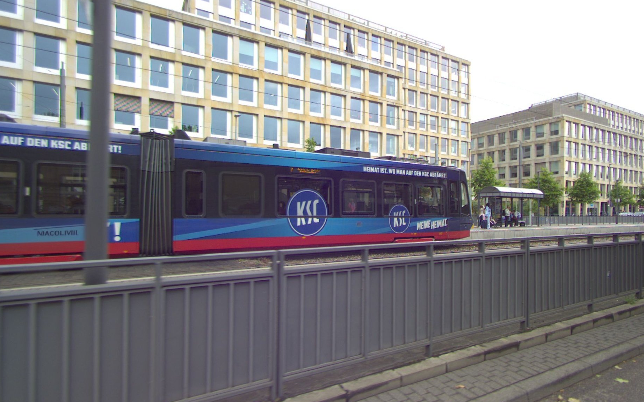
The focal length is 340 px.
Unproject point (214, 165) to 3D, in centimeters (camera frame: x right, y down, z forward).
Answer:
(-304, -95, 979)

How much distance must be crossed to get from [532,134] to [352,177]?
73.0m

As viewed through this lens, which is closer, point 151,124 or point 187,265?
point 187,265

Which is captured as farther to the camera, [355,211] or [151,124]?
[151,124]

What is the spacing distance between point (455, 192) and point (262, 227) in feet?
30.9

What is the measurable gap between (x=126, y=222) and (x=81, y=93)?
7.74 m

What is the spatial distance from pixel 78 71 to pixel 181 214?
8035mm

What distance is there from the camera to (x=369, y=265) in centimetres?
674

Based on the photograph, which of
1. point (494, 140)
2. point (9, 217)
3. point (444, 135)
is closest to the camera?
point (9, 217)

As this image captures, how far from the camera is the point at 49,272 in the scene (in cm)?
790

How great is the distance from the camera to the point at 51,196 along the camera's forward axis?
806 cm

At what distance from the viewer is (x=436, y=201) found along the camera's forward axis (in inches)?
671

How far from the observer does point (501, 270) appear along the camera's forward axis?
3.48 metres

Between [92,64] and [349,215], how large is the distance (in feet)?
34.2

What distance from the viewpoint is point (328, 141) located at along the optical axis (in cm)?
4058

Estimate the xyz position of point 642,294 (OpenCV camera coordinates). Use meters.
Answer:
(4.69, 1.32, 4.92)

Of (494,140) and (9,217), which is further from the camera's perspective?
(494,140)

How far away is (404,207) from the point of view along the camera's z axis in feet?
43.0

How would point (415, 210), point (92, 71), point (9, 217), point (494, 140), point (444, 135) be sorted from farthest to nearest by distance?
point (494, 140) > point (444, 135) > point (415, 210) > point (9, 217) > point (92, 71)

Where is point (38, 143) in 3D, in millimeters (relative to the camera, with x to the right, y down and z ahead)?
(-6409, -1240, 7951)

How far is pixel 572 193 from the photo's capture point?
5674 cm

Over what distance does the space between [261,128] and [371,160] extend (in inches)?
1033

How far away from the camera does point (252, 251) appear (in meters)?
12.3
